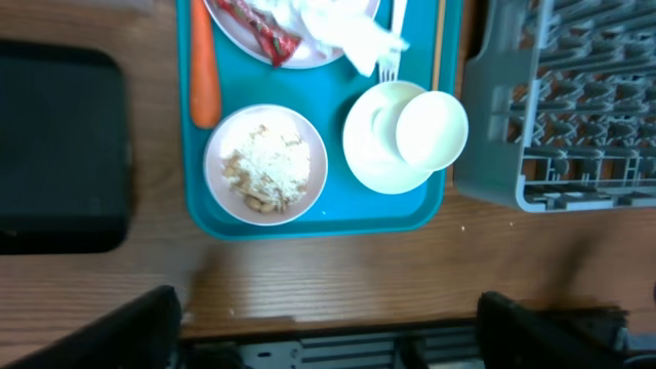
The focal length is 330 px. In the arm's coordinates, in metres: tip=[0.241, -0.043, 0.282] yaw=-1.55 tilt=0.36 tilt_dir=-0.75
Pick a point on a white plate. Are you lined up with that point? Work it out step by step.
White plate: pixel (381, 170)
Spot straight below the gripper: (263, 169)
Error right in the image ≈ 0.136 m
Error up in the image ≈ -0.007 m
Image right, in the arm's axes = (cos(yaw), sin(yaw)) = (cos(-1.55), sin(-1.55)) = (0.021, -1.000)
Image up, in the arm's axes = (-sin(yaw), cos(yaw)) = (1.000, 0.021)
Move = error right × image right + error up × image up = 0.136 × (0.021, -1.000) + (-0.007) × (1.000, 0.021) = (-0.004, -0.136) m
Target = tip + move = (0.241, -0.043) + (-0.004, -0.136) = (0.237, -0.179) m
Length of the move = √((-0.004)² + (-0.136)²) = 0.136 m
Lined up (within 0.02 m)? 0.136 ≥ 0.02, so no
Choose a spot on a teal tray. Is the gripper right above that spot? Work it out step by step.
Teal tray: pixel (320, 91)
Spot straight below the gripper: (263, 169)
Error right in the image ≈ 0.067 m
Error up in the image ≈ 0.082 m
Image right, in the arm's axes = (cos(yaw), sin(yaw)) = (cos(-1.55), sin(-1.55)) = (0.021, -1.000)
Image up, in the arm's axes = (-sin(yaw), cos(yaw)) = (1.000, 0.021)
Move = error right × image right + error up × image up = 0.067 × (0.021, -1.000) + 0.082 × (1.000, 0.021) = (0.083, -0.065) m
Target = tip + move = (0.241, -0.043) + (0.083, -0.065) = (0.324, -0.108) m
Length of the move = √(0.083² + (-0.065)²) = 0.105 m
Lined up (within 0.02 m)? 0.105 ≥ 0.02, so no
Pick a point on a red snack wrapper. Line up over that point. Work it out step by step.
Red snack wrapper: pixel (279, 42)
Spot straight below the gripper: (263, 169)
Error right in the image ≈ 0.015 m
Error up in the image ≈ 0.120 m
Image right, in the arm's axes = (cos(yaw), sin(yaw)) = (cos(-1.55), sin(-1.55)) = (0.021, -1.000)
Image up, in the arm's axes = (-sin(yaw), cos(yaw)) = (1.000, 0.021)
Move = error right × image right + error up × image up = 0.015 × (0.021, -1.000) + 0.120 × (1.000, 0.021) = (0.120, -0.012) m
Target = tip + move = (0.241, -0.043) + (0.120, -0.012) = (0.361, -0.055) m
Length of the move = √(0.120² + (-0.012)²) = 0.121 m
Already lined up (within 0.02 m)? 0.121 ≥ 0.02, so no
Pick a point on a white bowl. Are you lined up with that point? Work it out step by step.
White bowl: pixel (223, 148)
Spot straight below the gripper: (263, 169)
Error right in the image ≈ -0.039 m
Error up in the image ≈ 0.021 m
Image right, in the arm's axes = (cos(yaw), sin(yaw)) = (cos(-1.55), sin(-1.55)) = (0.021, -1.000)
Image up, in the arm's axes = (-sin(yaw), cos(yaw)) = (1.000, 0.021)
Move = error right × image right + error up × image up = -0.039 × (0.021, -1.000) + 0.021 × (1.000, 0.021) = (0.020, 0.039) m
Target = tip + move = (0.241, -0.043) + (0.020, 0.039) = (0.261, -0.004) m
Length of the move = √(0.020² + 0.039²) = 0.044 m
Lined up (within 0.02 m)? 0.044 ≥ 0.02, so no
